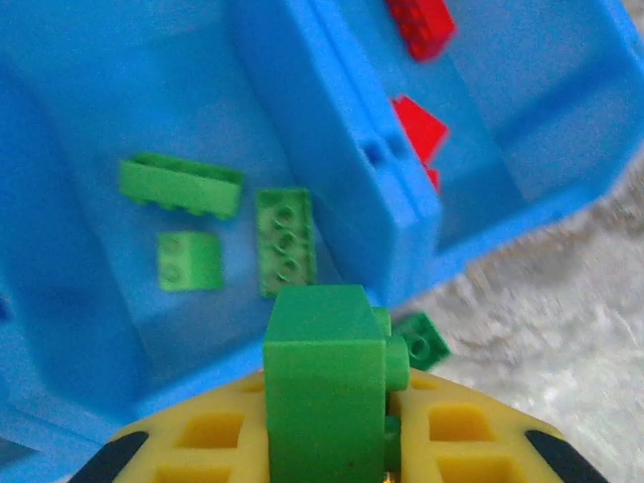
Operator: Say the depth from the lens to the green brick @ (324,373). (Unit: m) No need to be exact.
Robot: 0.06
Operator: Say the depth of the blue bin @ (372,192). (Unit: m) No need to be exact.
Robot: 0.16
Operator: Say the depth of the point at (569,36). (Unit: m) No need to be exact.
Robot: 0.22
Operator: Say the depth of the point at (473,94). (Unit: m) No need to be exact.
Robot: 0.30
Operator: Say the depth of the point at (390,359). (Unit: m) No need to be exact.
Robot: 0.07
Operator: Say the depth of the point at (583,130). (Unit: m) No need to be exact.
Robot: 0.23
